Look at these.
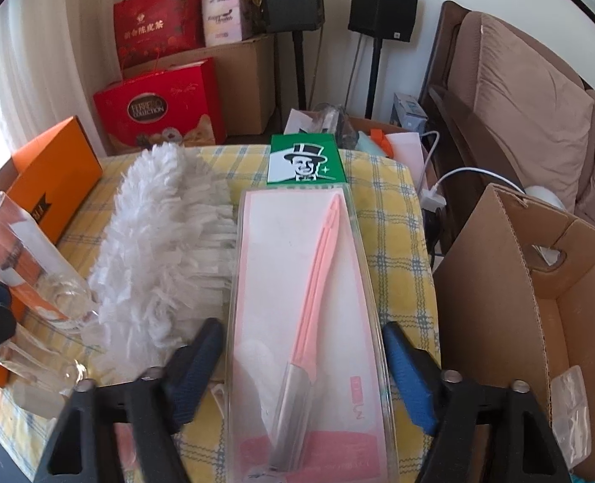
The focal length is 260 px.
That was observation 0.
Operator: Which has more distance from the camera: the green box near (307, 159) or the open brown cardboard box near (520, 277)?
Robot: the green box
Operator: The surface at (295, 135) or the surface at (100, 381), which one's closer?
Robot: the surface at (100, 381)
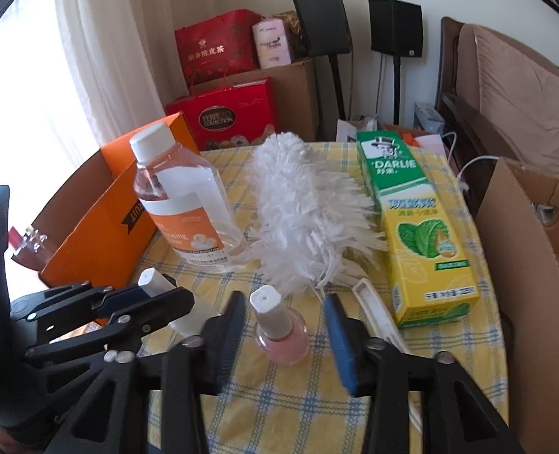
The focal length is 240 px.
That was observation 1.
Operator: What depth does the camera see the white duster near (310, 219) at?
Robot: 155 mm
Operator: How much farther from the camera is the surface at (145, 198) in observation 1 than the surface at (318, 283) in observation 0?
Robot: 37 mm
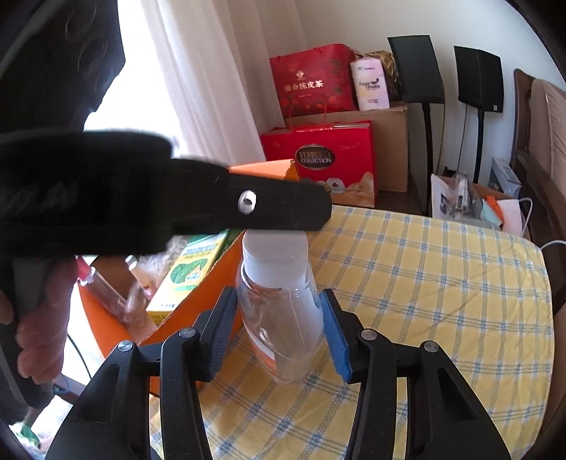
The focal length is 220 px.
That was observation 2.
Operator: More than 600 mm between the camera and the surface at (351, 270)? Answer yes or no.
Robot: no
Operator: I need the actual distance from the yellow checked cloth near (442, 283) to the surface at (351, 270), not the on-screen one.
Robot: 107 mm
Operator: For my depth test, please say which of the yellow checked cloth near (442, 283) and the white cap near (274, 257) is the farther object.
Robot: the yellow checked cloth
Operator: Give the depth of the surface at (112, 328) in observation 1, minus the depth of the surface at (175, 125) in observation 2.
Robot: -254 mm
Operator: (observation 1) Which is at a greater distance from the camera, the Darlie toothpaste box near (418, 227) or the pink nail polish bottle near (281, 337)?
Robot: the Darlie toothpaste box
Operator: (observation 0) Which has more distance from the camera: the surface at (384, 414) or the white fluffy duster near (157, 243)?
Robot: the white fluffy duster near (157, 243)
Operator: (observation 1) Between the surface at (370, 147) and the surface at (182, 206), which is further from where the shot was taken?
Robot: the surface at (370, 147)
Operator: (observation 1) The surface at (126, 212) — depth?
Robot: 206 mm
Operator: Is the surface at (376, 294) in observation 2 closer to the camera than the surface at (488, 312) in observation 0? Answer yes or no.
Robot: no
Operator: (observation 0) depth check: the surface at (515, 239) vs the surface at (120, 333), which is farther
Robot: the surface at (515, 239)
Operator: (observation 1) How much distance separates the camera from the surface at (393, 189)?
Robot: 186 mm
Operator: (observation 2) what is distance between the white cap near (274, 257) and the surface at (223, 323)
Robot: 36 mm
